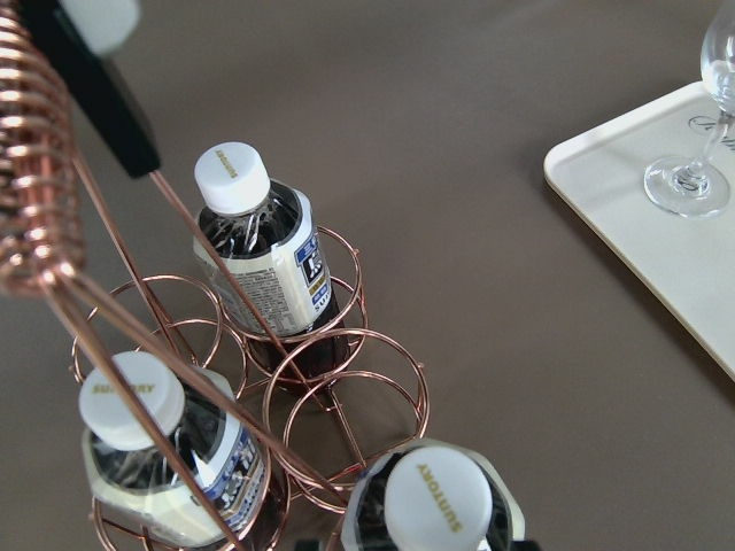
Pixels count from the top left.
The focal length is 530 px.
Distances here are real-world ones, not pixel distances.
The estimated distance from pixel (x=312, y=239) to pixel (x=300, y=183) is 10.3 inches.
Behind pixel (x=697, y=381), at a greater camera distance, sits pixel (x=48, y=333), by 2.9 inches.
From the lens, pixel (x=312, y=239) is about 10.4 inches away.
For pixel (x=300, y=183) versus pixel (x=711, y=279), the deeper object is pixel (x=300, y=183).
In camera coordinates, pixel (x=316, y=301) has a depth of 11.4 inches.
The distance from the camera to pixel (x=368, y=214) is 19.1 inches.
